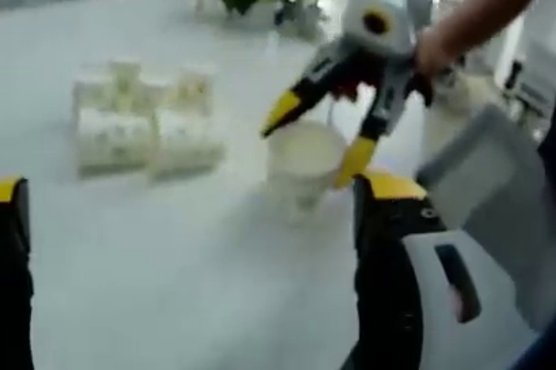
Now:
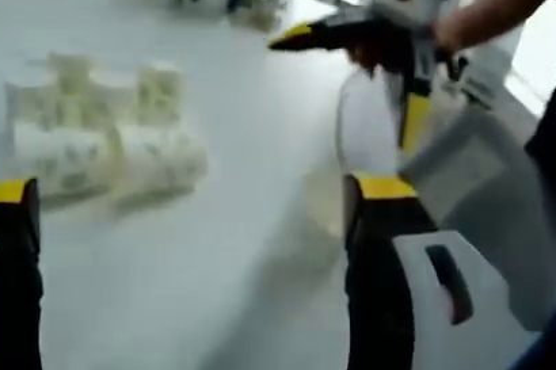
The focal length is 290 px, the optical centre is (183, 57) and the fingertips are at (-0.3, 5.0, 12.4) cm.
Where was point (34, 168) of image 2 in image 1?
[92, 140]
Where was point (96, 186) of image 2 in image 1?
[138, 160]
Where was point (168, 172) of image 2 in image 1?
[194, 153]
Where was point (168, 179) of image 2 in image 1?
[193, 159]
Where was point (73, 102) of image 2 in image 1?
[126, 96]
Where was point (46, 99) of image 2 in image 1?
[104, 93]
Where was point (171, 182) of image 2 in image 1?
[195, 161]
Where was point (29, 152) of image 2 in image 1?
[89, 127]
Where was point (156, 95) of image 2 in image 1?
[192, 92]
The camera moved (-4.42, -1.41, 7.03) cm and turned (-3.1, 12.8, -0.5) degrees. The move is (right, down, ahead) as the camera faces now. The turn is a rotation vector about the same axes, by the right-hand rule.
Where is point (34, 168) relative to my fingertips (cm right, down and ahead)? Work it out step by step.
Match in image 1: (92, 140)
Lens distortion: too large to triangulate
Estimated depth: about 19.0 cm
Right of the camera: about -11.6 cm
Down from the camera: about 8.6 cm
Offset = (right, down, depth) - fingertips = (-11.6, 8.6, 19.0) - (-0.3, 5.0, 12.4) = (-11.3, 3.6, 6.6) cm
Between the fingers? no
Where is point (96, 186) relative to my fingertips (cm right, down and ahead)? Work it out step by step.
Match in image 1: (138, 160)
Lens distortion: too large to triangulate
Estimated depth: about 22.9 cm
Right of the camera: about -7.7 cm
Down from the camera: about 11.4 cm
Offset = (right, down, depth) - fingertips = (-7.7, 11.4, 22.9) - (-0.3, 5.0, 12.4) = (-7.4, 6.4, 10.5) cm
Between the fingers? no
